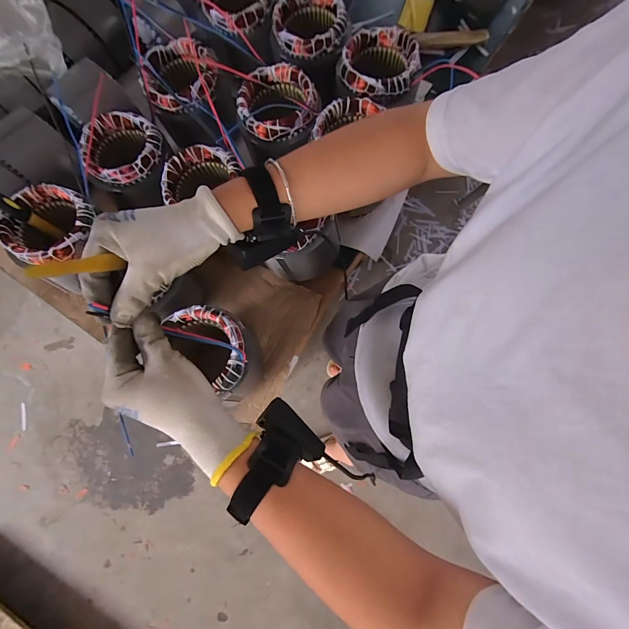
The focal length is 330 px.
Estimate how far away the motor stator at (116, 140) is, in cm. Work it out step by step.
Opposite edges: (104, 73), (104, 185)
True span ≈ 20.2 cm
Span in the image = 185 − 73 = 112 px
Depth = focal length × true span / span in the image = 330 × 20.2 / 112 = 59.5 cm
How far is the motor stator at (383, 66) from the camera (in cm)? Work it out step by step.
Opposite edges: (337, 65), (420, 65)
True span ≈ 15.4 cm
Span in the image = 420 − 337 = 83 px
Depth = focal length × true span / span in the image = 330 × 15.4 / 83 = 61.2 cm
